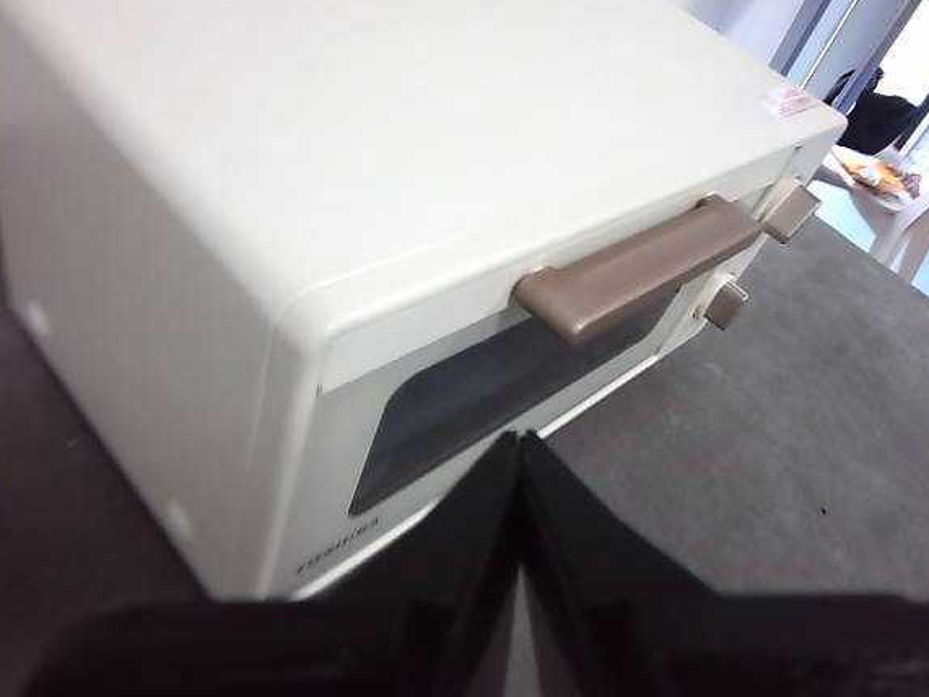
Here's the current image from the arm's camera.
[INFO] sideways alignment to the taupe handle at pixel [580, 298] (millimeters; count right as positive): +19
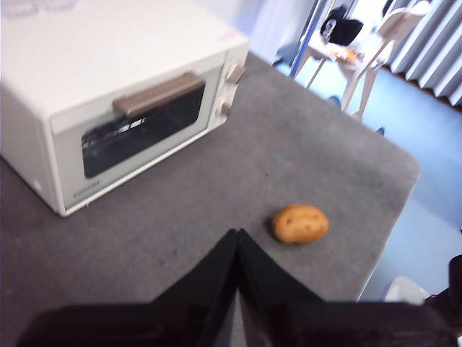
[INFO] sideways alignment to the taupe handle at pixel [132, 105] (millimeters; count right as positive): -123
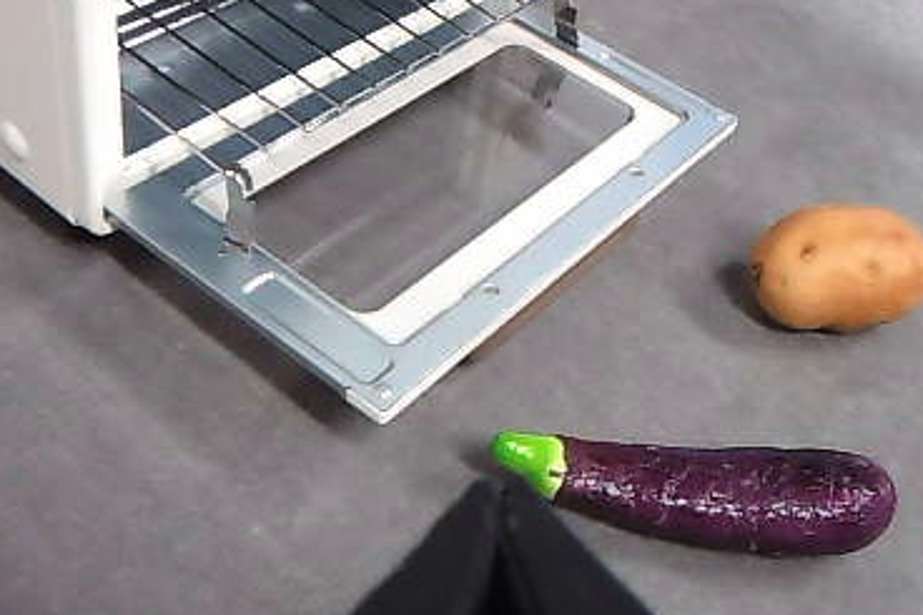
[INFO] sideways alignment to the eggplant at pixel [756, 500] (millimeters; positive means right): +103
